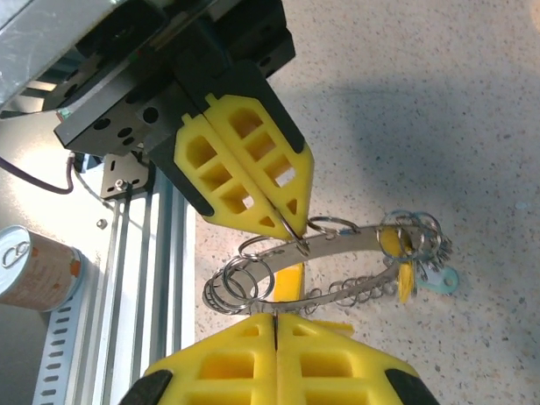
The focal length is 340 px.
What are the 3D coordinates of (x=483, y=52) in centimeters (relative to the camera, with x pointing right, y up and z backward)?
(20.7, 14.6, -32.9)

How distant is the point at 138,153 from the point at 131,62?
315mm

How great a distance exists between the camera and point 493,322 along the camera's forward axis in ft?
0.758

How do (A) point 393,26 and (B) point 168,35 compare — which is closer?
(B) point 168,35

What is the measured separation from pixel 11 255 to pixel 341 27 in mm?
433

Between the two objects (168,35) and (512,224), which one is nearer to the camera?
(168,35)

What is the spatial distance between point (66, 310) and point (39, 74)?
35.9 centimetres

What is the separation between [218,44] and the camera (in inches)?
4.77

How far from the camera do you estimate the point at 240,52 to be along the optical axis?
15.1 cm

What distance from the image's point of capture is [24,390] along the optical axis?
33.4 centimetres

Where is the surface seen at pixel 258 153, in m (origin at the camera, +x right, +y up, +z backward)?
(-0.005, 0.019, -0.133)

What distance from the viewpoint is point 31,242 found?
1.070ft

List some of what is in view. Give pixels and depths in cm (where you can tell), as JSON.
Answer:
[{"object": "keyring", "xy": [341, 244]}, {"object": "can", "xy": [30, 267], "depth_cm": 31.9}, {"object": "key", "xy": [288, 279], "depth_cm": 28.6}]

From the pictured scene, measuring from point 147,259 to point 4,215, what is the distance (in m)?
0.268

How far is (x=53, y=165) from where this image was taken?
48.5 centimetres

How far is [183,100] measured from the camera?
12.5cm

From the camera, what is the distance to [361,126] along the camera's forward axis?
338 millimetres

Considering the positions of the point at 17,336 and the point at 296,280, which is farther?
the point at 17,336
